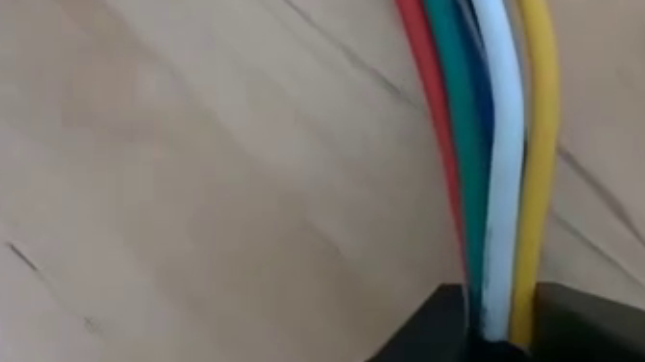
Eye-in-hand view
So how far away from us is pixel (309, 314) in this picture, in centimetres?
The depth is 12.1 centimetres.
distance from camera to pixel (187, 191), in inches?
Depth: 4.9 inches.
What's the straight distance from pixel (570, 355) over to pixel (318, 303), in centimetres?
About 5.5 centimetres.
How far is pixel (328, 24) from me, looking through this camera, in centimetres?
The camera is 12.1 centimetres from pixel (328, 24).
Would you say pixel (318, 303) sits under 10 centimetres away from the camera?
No.
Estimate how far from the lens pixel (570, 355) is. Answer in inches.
Around 3.0 inches.
